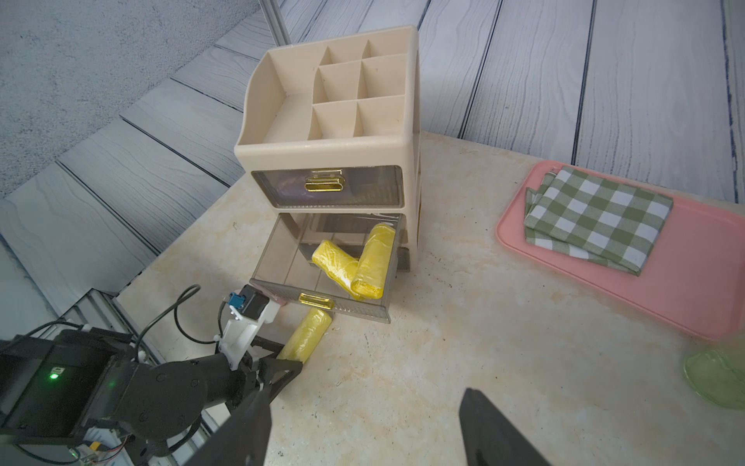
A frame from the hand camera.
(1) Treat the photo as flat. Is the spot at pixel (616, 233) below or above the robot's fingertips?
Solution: Above
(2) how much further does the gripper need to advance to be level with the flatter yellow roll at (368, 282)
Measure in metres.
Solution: 0.202 m
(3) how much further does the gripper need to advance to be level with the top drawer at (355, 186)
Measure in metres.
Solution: 0.256 m
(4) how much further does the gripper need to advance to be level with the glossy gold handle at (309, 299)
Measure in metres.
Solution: 0.213 m
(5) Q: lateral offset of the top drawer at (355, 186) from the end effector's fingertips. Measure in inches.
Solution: Left by 0.7 in
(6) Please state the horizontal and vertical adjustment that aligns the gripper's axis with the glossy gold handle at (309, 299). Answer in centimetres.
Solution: Left by 7.9 cm, then down by 12.2 cm
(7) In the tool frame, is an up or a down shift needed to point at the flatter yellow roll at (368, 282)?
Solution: Down
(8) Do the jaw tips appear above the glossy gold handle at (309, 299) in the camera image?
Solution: No
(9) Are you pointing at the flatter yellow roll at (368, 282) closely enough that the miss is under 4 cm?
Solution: No
